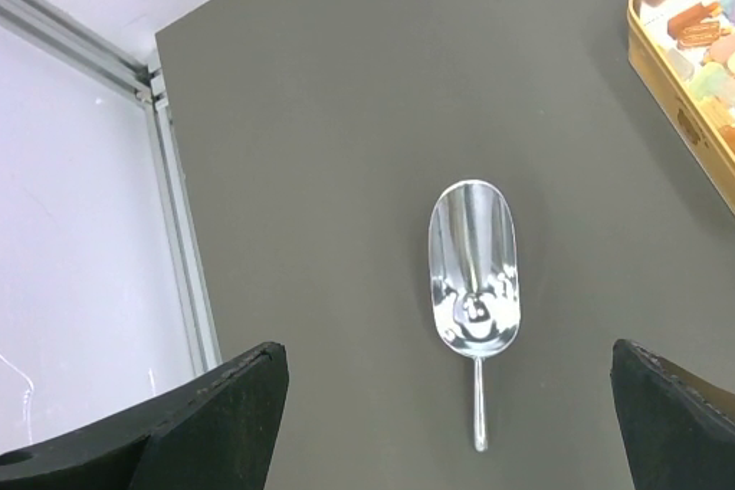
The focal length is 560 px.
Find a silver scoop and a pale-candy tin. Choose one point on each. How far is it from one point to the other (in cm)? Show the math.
Silver scoop: pixel (473, 275), depth ≈ 37.8 cm
Pale-candy tin: pixel (696, 124), depth ≈ 34.6 cm
Gap across the image ≈ 16.6 cm
Depth gap = 37.8 - 34.6 = 3.2 cm
Total distance = sqrt(gap across the image^2 + depth gap^2) = sqrt(16.6^2 + 3.2^2) = 16.9 cm
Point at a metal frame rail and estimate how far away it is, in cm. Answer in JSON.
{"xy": [176, 252], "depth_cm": 55.3}
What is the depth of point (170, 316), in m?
0.553
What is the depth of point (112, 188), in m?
0.545
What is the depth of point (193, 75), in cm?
54.7
